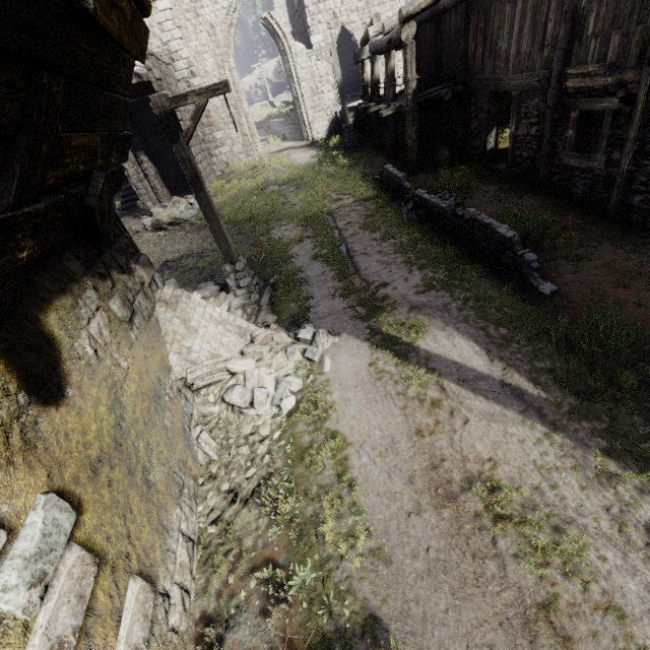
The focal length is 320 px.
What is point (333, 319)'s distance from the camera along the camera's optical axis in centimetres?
720

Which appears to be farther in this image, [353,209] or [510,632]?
[353,209]

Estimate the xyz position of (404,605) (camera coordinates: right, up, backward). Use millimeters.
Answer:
(816, -2876, -3328)

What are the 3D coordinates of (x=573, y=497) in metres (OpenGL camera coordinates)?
(2.82, -1.95, -3.69)

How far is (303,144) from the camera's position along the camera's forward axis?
21797 mm

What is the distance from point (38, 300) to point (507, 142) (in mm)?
15322

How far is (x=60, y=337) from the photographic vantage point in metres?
3.37

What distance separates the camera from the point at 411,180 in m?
12.9

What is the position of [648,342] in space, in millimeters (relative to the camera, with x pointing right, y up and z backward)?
(4638, -255, -4660)

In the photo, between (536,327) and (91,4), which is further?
(536,327)

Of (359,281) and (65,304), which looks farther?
(359,281)

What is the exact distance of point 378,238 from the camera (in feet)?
31.7

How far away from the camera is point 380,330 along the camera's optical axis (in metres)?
6.50

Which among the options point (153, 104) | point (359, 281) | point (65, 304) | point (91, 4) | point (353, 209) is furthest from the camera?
point (353, 209)

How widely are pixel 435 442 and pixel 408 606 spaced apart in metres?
1.87

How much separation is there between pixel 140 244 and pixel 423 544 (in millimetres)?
16642

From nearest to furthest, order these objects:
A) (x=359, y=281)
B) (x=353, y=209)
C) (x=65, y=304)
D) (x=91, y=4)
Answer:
1. (x=91, y=4)
2. (x=65, y=304)
3. (x=359, y=281)
4. (x=353, y=209)

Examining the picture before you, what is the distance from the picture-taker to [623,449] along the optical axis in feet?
12.9

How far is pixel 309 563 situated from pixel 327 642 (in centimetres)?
72

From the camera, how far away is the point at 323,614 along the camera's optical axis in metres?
3.49

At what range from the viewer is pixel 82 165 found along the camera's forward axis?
375 centimetres

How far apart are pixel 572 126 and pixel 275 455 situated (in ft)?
34.0

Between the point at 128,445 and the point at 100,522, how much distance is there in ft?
3.04
